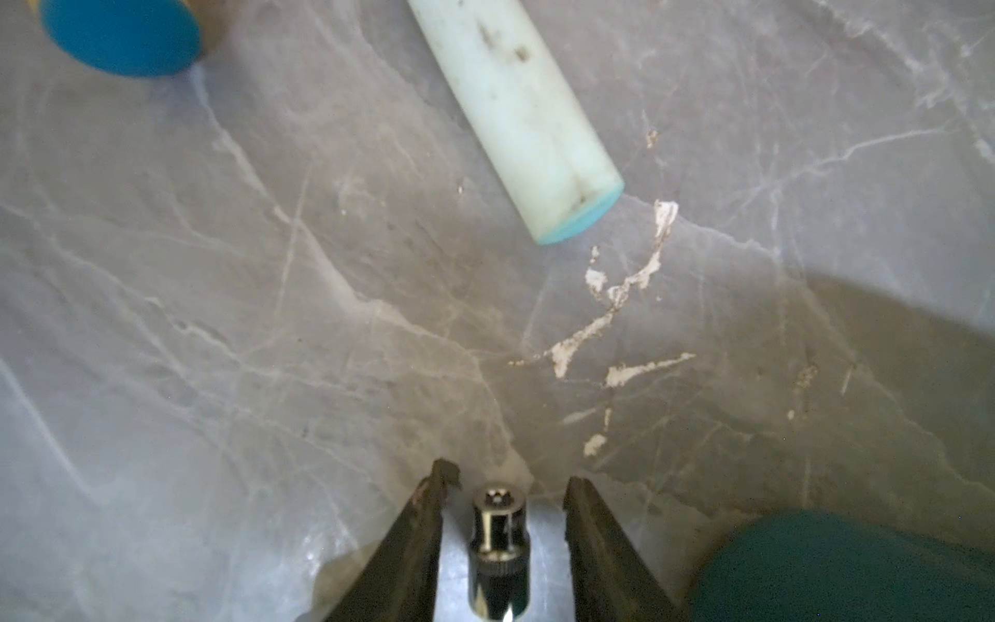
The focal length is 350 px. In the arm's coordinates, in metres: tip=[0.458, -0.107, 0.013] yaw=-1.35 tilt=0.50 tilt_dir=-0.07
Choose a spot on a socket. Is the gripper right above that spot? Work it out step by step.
Socket: pixel (499, 533)
Going straight down, the gripper lands at: (499, 498)
Error right in the image ≈ -0.001 m
Error up in the image ≈ -0.004 m
Image right, in the arm's axes = (cos(yaw), sin(yaw)) = (cos(-1.35), sin(-1.35)) = (0.219, -0.976)
Image up, in the arm's axes = (-sin(yaw), cos(yaw)) = (0.976, 0.219)
Move = error right × image right + error up × image up = -0.001 × (0.219, -0.976) + (-0.004) × (0.976, 0.219) = (-0.004, 0.000) m
Goal = tip + move = (0.458, -0.107) + (-0.004, 0.000) = (0.454, -0.107) m
Length of the move = √((-0.004)² + 0.000²) = 0.004 m
Lined up (within 0.02 m)? 0.004 < 0.02, so yes
